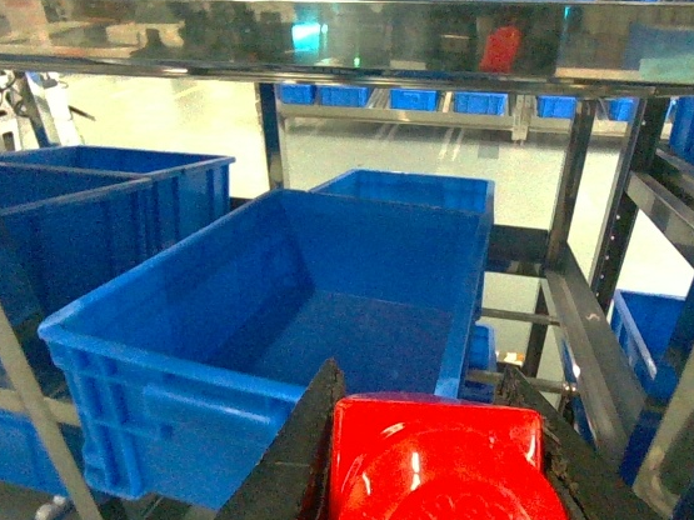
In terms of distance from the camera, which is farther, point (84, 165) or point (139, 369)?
point (84, 165)

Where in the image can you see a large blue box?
(278, 315)

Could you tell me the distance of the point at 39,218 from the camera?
2.282 ft

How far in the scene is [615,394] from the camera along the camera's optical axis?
0.595m

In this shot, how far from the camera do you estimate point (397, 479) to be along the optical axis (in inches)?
2.54

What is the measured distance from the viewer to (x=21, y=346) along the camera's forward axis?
21.66 inches

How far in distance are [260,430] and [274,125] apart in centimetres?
90.1

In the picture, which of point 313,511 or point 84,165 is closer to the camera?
point 313,511

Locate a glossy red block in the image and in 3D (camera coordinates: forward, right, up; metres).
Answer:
(434,478), at (0.064, 0.011, -0.028)

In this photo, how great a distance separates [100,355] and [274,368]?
0.270 meters

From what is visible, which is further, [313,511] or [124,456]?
[124,456]

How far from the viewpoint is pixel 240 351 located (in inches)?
25.55

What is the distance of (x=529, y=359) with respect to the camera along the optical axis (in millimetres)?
1227

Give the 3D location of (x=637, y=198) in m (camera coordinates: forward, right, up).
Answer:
(0.868, 0.518, 0.111)

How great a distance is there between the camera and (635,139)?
906 mm

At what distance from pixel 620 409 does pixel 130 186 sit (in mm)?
798

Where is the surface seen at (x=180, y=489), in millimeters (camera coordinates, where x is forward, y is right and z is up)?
(417, -137, -189)

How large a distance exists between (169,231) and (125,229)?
17.3 centimetres

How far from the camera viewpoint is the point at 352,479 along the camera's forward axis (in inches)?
2.52

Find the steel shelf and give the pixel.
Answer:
(340, 34)
